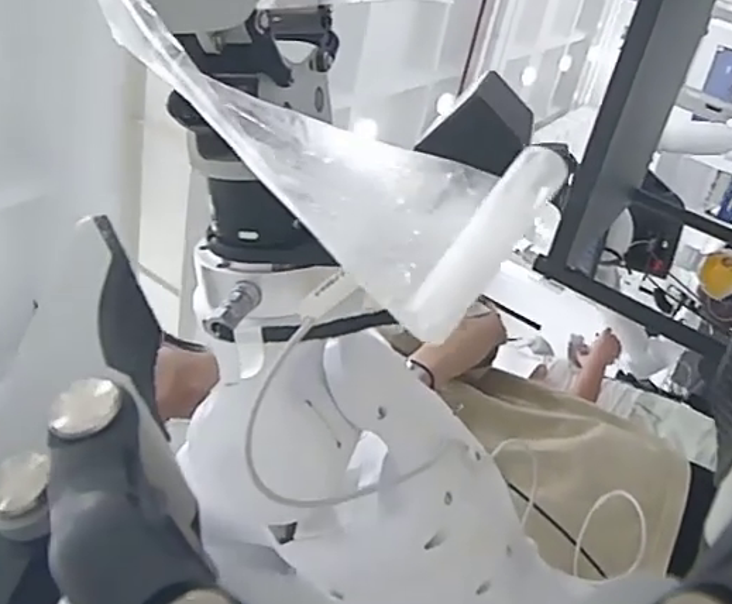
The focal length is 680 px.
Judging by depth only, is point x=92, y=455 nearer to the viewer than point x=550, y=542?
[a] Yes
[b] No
a
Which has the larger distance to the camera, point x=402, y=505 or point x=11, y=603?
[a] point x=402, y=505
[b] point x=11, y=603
a
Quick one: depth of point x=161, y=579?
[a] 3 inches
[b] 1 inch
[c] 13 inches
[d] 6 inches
a
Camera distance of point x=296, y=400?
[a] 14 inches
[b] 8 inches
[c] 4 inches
a
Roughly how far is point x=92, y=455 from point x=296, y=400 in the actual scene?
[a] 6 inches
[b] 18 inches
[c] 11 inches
c
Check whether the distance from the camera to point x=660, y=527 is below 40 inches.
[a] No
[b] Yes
b
